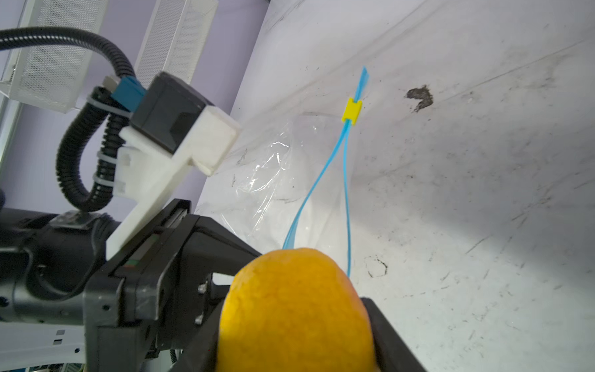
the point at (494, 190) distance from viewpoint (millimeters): 172
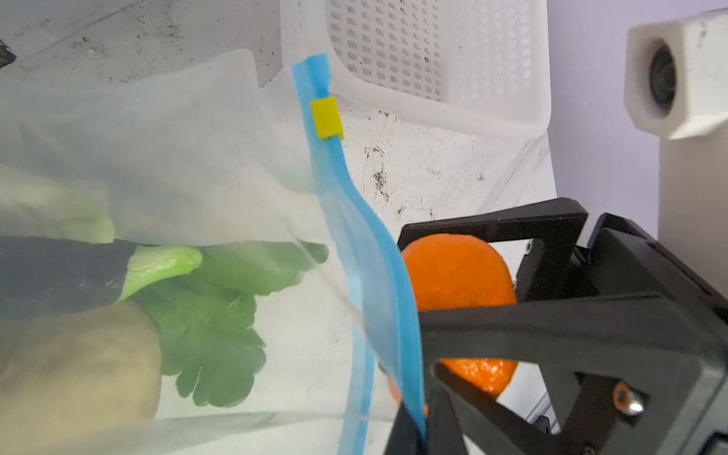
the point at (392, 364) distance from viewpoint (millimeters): 99
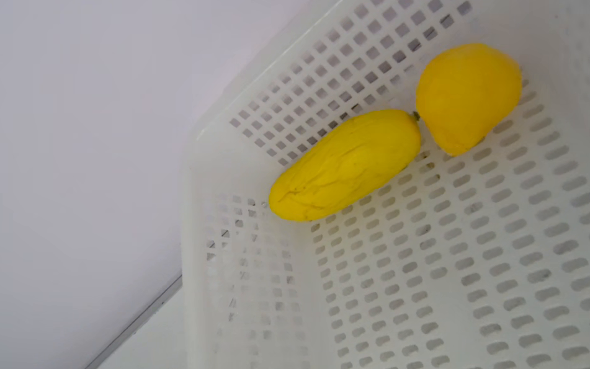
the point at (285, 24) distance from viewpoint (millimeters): 327
